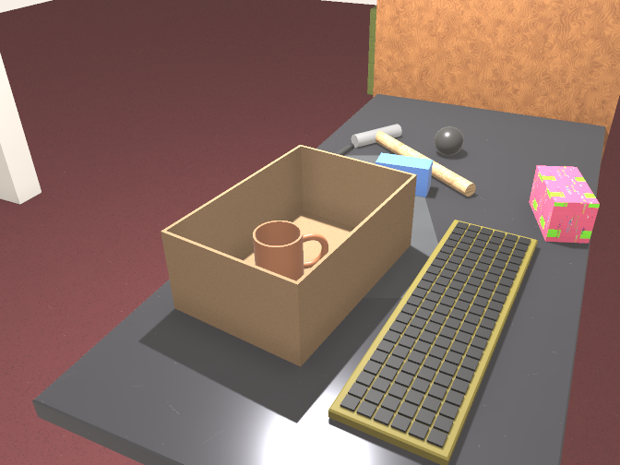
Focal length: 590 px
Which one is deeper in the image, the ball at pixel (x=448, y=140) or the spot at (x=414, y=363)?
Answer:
ball at pixel (x=448, y=140)
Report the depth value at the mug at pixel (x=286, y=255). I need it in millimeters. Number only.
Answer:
758
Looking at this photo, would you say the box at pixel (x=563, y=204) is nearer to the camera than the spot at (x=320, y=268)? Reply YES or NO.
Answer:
NO
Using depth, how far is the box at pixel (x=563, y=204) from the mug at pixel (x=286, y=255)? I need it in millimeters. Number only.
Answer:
422
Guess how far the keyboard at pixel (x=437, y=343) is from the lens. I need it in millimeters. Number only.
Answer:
685
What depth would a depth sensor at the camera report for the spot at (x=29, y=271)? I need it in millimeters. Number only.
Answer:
1894
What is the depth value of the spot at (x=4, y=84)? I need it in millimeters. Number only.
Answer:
2088
